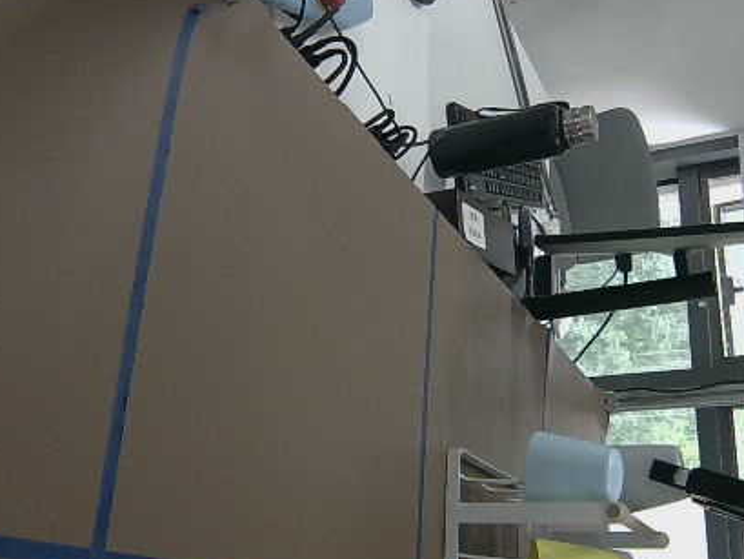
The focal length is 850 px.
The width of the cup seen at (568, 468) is 6.1cm.
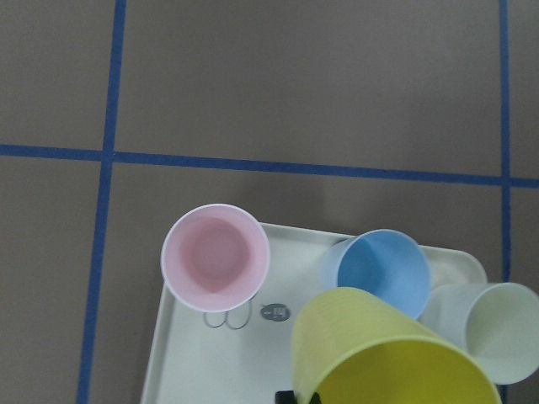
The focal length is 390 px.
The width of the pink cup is 7.7cm.
